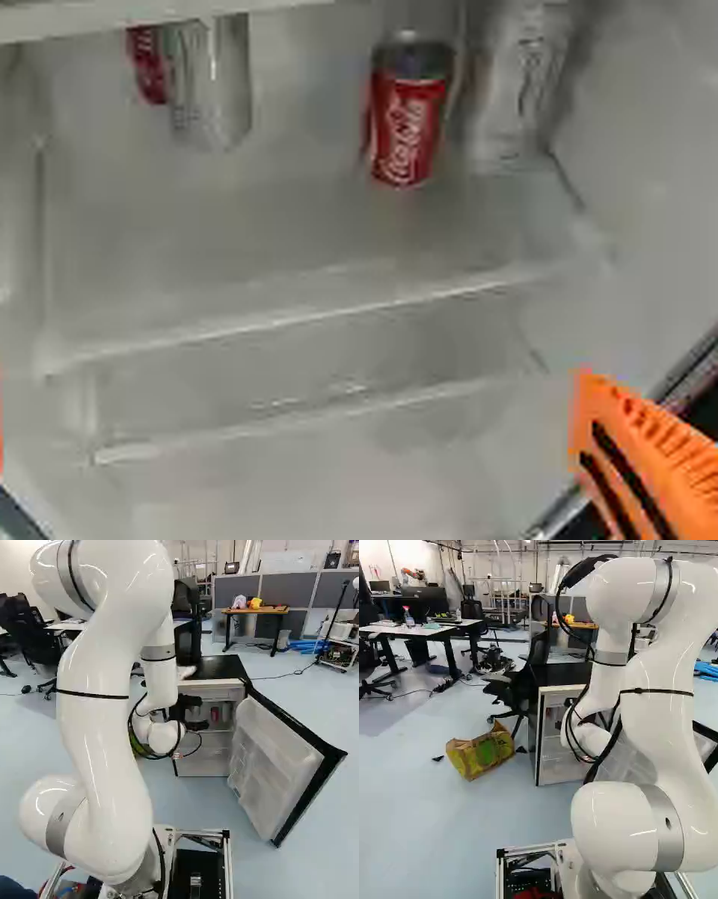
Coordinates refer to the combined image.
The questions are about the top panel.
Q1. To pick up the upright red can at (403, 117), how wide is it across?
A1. 5.4 centimetres

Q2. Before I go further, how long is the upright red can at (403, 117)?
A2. 10.7 centimetres

